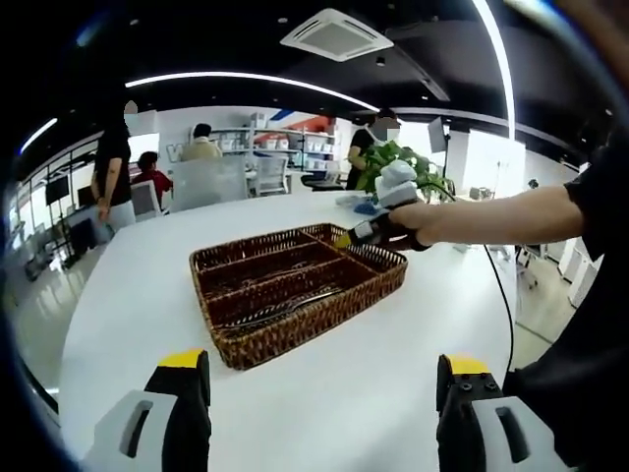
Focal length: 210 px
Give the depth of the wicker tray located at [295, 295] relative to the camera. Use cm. 32.6 centimetres.
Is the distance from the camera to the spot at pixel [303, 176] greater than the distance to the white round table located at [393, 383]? Yes.
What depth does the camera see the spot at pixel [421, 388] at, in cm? 18.6 centimetres.
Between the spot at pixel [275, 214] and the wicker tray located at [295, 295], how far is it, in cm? 52.1 centimetres.
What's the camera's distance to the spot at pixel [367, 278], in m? 0.343 metres.
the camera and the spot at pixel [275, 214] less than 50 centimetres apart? No.
